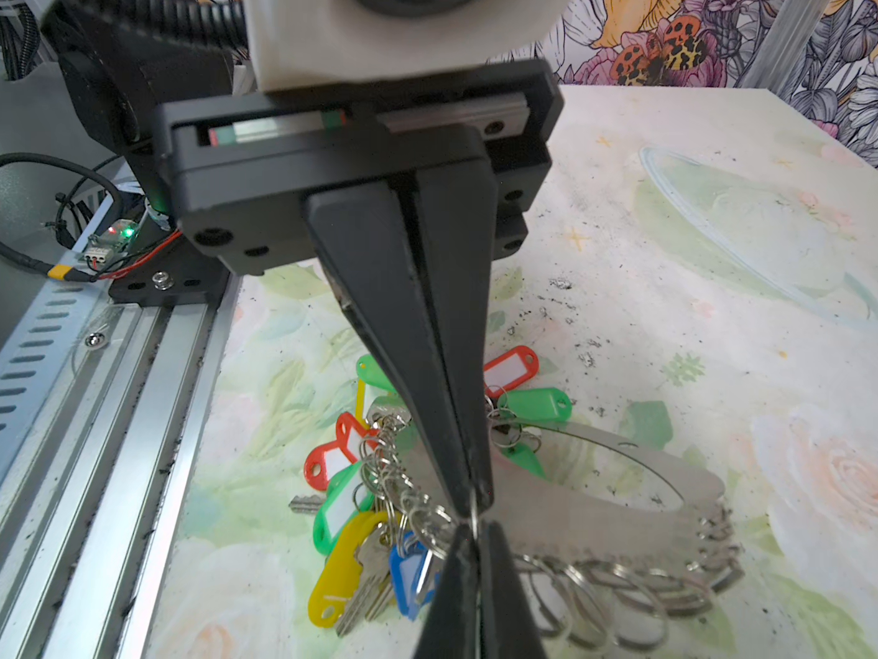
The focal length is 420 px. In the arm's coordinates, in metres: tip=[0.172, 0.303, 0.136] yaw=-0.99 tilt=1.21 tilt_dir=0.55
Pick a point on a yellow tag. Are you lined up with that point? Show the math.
Yellow tag: pixel (337, 585)
Going straight down, the gripper lands at: (450, 635)
Error right in the picture ≈ -0.050 m
Error up in the picture ≈ 0.015 m
Picture right, in the arm's axes = (cos(yaw), sin(yaw)) = (cos(-0.99), sin(-0.99)) = (0.549, -0.836)
Picture up, in the arm's axes = (-sin(yaw), cos(yaw)) = (0.836, 0.549)
Move = error right · picture right + error up · picture up = -0.050 · (0.549, -0.836) + 0.015 · (0.836, 0.549) = (-0.015, 0.050) m
Target = tip + move = (0.172, 0.303) + (-0.015, 0.050) = (0.157, 0.353) m
Length of the move = √((-0.015)² + 0.050²) = 0.052 m
Lined up (within 0.02 m)? 0.052 ≥ 0.02, so no
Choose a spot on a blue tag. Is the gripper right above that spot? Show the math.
Blue tag: pixel (403, 567)
Going straight down, the gripper lands at: (450, 635)
Error right in the picture ≈ -0.021 m
Error up in the picture ≈ 0.017 m
Picture right, in the arm's axes = (cos(yaw), sin(yaw)) = (cos(-0.99), sin(-0.99)) = (0.549, -0.836)
Picture up, in the arm's axes = (-sin(yaw), cos(yaw)) = (0.836, 0.549)
Move = error right · picture right + error up · picture up = -0.021 · (0.549, -0.836) + 0.017 · (0.836, 0.549) = (0.003, 0.027) m
Target = tip + move = (0.172, 0.303) + (0.003, 0.027) = (0.175, 0.330) m
Length of the move = √(0.003² + 0.027²) = 0.027 m
Lined up (within 0.02 m)? 0.027 ≥ 0.02, so no
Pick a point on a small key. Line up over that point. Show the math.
Small key: pixel (304, 504)
Going straight down, the gripper lands at: (450, 635)
Error right in the picture ≈ -0.078 m
Error up in the picture ≈ 0.052 m
Picture right, in the arm's axes = (cos(yaw), sin(yaw)) = (cos(-0.99), sin(-0.99)) = (0.549, -0.836)
Picture up, in the arm's axes = (-sin(yaw), cos(yaw)) = (0.836, 0.549)
Move = error right · picture right + error up · picture up = -0.078 · (0.549, -0.836) + 0.052 · (0.836, 0.549) = (0.001, 0.094) m
Target = tip + move = (0.172, 0.303) + (0.001, 0.094) = (0.173, 0.397) m
Length of the move = √(0.001² + 0.094²) = 0.094 m
Lined up before moving (within 0.02 m)? 0.094 ≥ 0.02, so no
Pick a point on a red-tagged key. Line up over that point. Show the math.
Red-tagged key: pixel (511, 369)
Going straight down, the gripper lands at: (450, 635)
Error right in the picture ≈ 0.035 m
Error up in the picture ≈ 0.129 m
Picture right, in the arm's axes = (cos(yaw), sin(yaw)) = (cos(-0.99), sin(-0.99)) = (0.549, -0.836)
Picture up, in the arm's axes = (-sin(yaw), cos(yaw)) = (0.836, 0.549)
Move = error right · picture right + error up · picture up = 0.035 · (0.549, -0.836) + 0.129 · (0.836, 0.549) = (0.127, 0.042) m
Target = tip + move = (0.172, 0.303) + (0.127, 0.042) = (0.299, 0.345) m
Length of the move = √(0.127² + 0.042²) = 0.134 m
Lined up before moving (within 0.02 m)? 0.134 ≥ 0.02, so no
